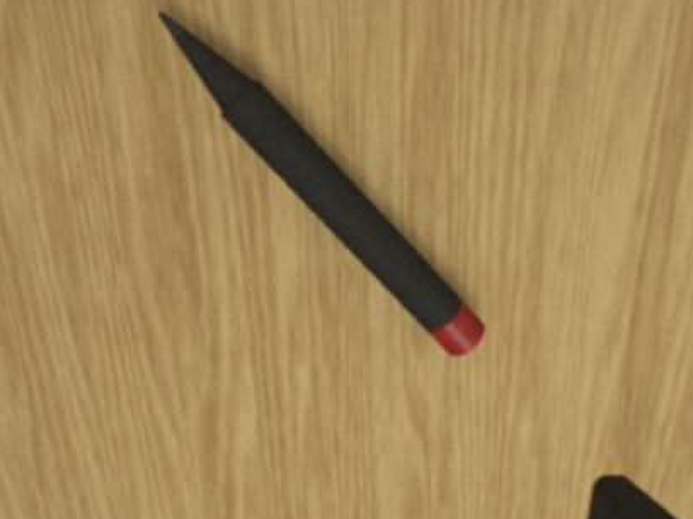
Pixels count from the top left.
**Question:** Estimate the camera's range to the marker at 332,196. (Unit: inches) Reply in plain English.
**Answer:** It's 8.2 inches away.

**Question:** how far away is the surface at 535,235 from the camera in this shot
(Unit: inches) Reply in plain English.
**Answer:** The depth is 8.9 inches.

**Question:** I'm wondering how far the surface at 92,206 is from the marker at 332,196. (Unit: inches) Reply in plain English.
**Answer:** That's roughly 3.0 inches.

